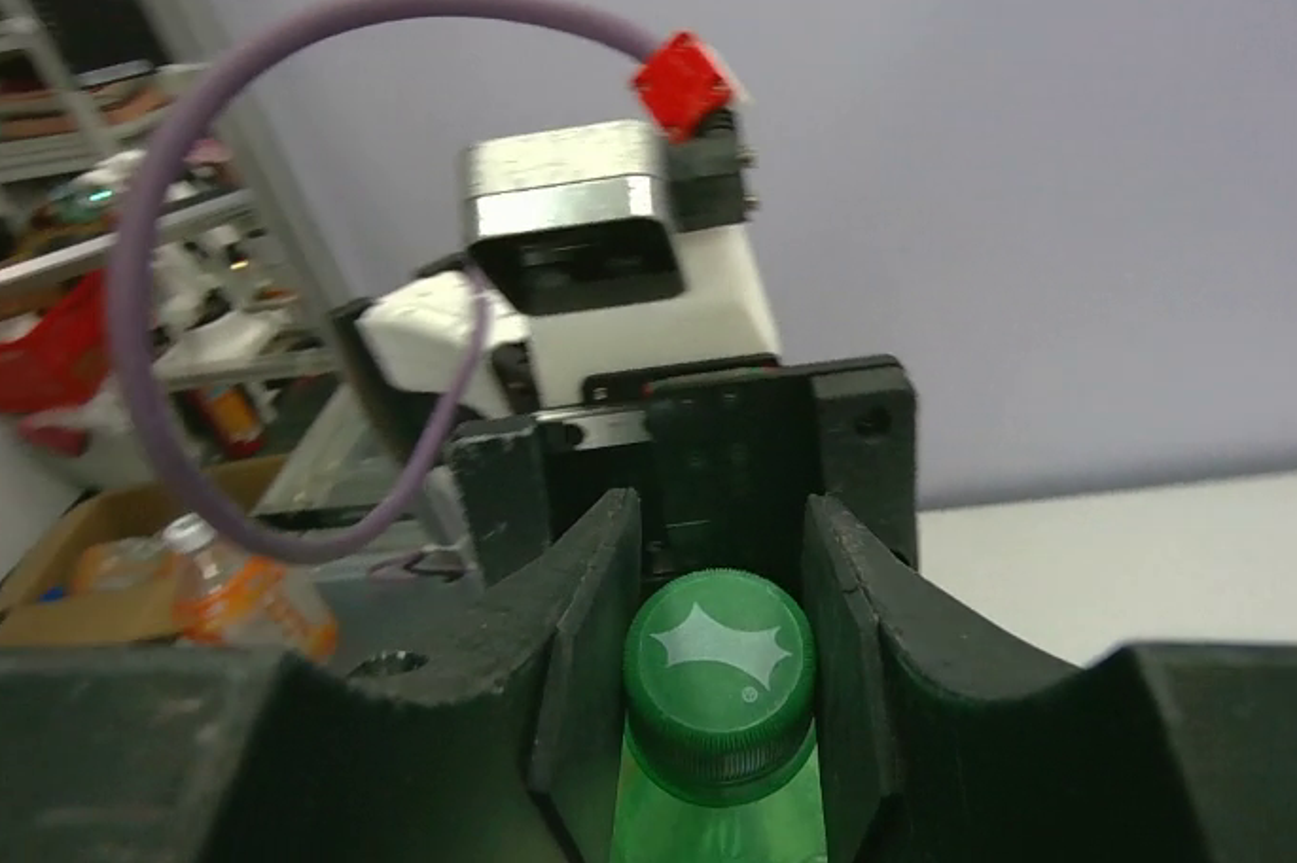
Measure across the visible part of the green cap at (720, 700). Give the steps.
True size ≈ 3.3 cm
Edges: (720, 570), (720, 805)
Size in pixels = 805 - 570 = 235 px
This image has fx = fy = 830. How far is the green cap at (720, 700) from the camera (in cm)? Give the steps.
Distance from the camera = focal length * true size / size in pixels = 830 * 3.3 / 235 = 11.7 cm
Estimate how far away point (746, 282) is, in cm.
19.5
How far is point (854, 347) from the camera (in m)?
0.761
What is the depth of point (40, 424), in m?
2.229
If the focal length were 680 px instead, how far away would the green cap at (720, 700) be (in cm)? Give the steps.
Distance from the camera = focal length * true size / size in pixels = 680 * 3.3 / 235 = 9.5 cm
